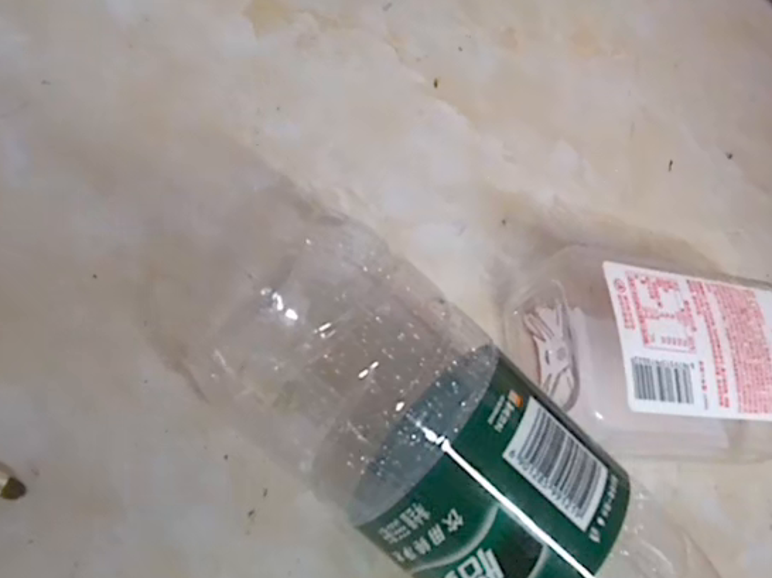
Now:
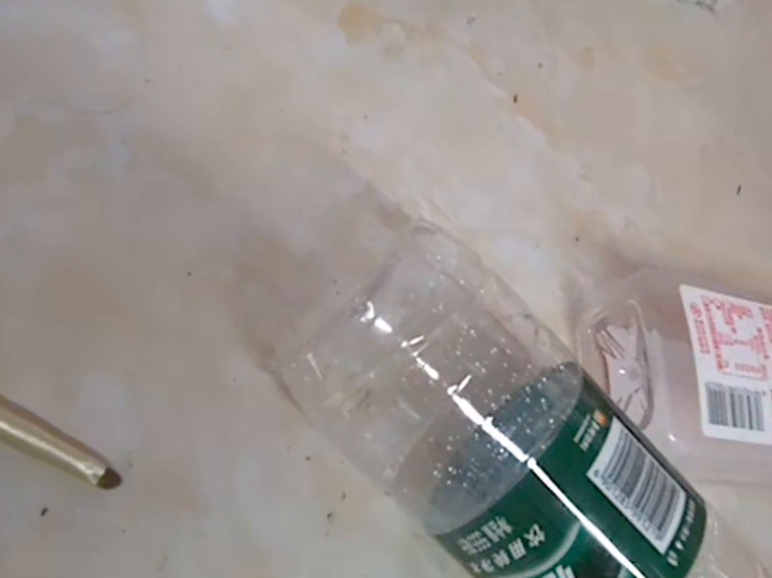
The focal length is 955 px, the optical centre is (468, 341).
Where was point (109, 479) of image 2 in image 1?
[13, 489]
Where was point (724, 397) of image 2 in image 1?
[651, 372]
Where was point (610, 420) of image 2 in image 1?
[525, 400]
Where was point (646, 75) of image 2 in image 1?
[572, 54]
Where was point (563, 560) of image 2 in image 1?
[483, 543]
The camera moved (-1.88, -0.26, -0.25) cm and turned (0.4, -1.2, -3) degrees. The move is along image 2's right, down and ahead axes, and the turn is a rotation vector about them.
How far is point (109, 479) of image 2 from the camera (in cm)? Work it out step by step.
Match in image 1: (13, 489)
Lens distortion: small, but non-square pixels can throw off triangulation
Depth by eye ≈ 24.3 cm
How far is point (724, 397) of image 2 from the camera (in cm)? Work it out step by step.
Match in image 1: (651, 372)
Lens distortion: small
Corrected for the turn = (651, 372) rotated by (-0.4, 1.2, 3) degrees = (670, 389)
Shift in x = 670 - 724 = -54 px
Pixels from centre = 670 - 468 = 202 px
Depth = (focal length · move right - pixels from centre · move ahead) / shift = (955 · (-1.88) - 202 · (-0.25)) / (-54) = (-1795.4 - (-50.5)) / (-54) = -1744.9 / (-54) = 32.3 cm
